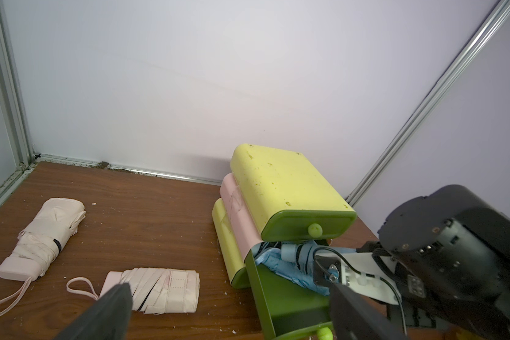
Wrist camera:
what's the side-to-side gap from the fingers to the folded light blue umbrella at [291, 259]
[mm] A rough figure will do. Digits only. Count left as positive.

-114

How far forward, along the gripper's axis, is the folded light blue umbrella at [291, 259] from the tips of the jaws, in mm? A rough figure will do. Digits only.

194

